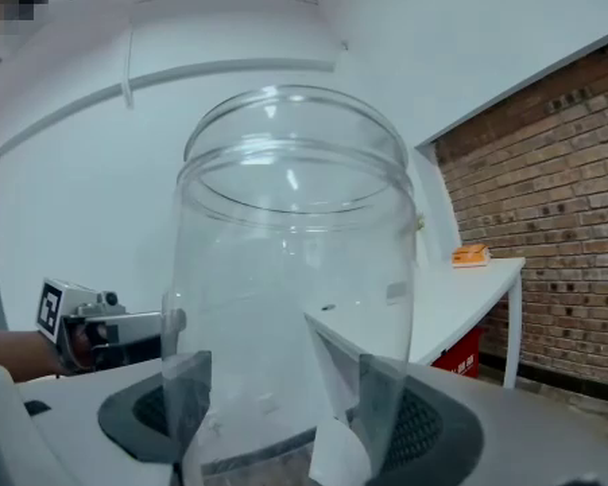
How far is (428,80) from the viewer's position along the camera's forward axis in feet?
2.581

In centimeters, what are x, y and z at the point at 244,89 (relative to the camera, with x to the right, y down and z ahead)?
(-29.6, -81.6, 90.6)

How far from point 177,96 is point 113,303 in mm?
1093

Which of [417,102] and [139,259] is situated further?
[417,102]

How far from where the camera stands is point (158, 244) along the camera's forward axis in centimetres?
68.6

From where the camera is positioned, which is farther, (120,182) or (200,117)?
(200,117)

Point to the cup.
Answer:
(293, 307)

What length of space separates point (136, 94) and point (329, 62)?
110.5 cm

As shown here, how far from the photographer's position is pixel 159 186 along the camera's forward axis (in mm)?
713

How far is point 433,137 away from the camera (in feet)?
3.024

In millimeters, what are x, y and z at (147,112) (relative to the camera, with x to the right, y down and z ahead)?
(-716, -626, 705)

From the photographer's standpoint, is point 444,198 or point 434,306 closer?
point 434,306

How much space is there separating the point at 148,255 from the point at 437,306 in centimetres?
101.9

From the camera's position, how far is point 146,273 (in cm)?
64.9

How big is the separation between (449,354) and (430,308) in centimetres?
23.7

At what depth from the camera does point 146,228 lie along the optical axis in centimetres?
67.1

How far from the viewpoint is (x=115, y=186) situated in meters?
0.640

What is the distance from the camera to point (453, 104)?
733mm
